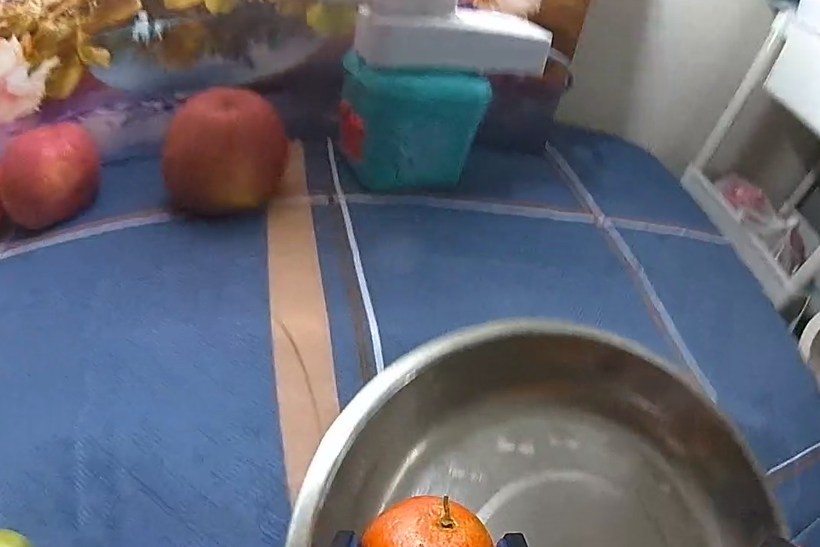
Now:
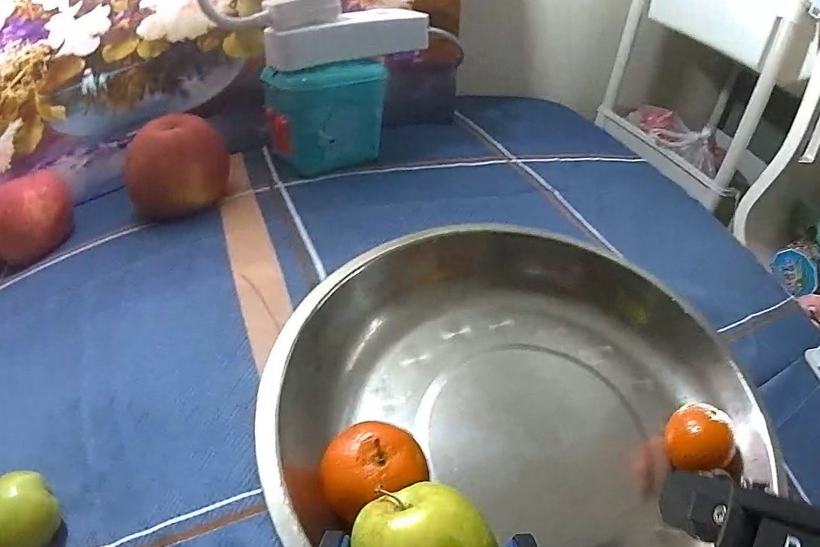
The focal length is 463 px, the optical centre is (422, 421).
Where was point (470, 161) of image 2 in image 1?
[555, 212]
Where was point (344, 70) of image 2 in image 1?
[444, 81]
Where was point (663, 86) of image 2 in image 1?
[755, 155]
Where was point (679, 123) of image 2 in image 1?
[767, 205]
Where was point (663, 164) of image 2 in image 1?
[744, 248]
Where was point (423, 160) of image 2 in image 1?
[506, 200]
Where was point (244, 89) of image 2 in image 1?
[320, 70]
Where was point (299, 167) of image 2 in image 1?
[366, 180]
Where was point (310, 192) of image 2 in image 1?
[374, 219]
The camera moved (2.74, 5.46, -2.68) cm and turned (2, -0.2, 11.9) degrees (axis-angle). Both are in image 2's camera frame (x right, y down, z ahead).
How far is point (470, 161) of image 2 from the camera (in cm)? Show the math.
Same point in image 1: (555, 212)
Lens distortion: too large to triangulate
Estimated depth ≈ 33.7 cm
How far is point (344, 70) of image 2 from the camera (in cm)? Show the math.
Same point in image 1: (444, 81)
Lens distortion: too large to triangulate
Estimated depth ≈ 24.6 cm
